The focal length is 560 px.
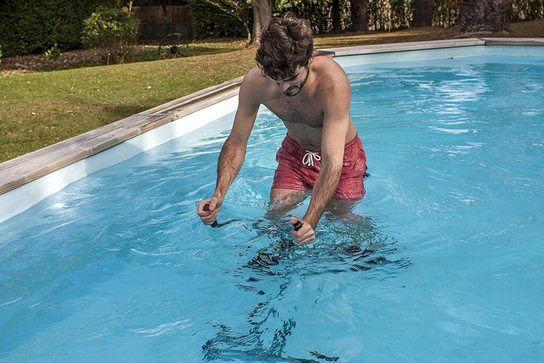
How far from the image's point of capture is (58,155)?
4973mm

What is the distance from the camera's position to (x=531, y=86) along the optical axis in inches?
357

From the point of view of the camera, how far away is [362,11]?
837 inches

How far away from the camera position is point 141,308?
339cm

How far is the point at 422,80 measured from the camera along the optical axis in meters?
10.4

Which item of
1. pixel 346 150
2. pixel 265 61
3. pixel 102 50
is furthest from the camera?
pixel 102 50

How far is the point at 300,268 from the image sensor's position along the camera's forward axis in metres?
3.53

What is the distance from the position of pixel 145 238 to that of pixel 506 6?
1358 cm

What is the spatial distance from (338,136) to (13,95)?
7594mm

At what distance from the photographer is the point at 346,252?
3.57 metres

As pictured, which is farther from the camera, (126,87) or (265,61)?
(126,87)

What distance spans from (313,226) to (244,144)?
94 cm

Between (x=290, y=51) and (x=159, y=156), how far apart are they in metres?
3.75

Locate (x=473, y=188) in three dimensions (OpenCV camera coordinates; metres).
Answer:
(1.85, 0.07, 5.12)

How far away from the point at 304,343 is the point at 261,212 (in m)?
1.77

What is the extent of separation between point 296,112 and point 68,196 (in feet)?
8.15

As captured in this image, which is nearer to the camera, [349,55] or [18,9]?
[349,55]

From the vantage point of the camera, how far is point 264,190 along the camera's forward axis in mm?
5305

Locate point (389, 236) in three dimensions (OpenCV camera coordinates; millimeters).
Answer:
(857, 404, 4090)

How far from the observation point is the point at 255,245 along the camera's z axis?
4.00 m

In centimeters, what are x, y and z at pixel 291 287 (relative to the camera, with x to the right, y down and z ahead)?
(12, 65, 340)

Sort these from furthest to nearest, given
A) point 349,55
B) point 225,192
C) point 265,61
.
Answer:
point 349,55 → point 225,192 → point 265,61

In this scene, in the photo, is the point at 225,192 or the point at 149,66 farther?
the point at 149,66
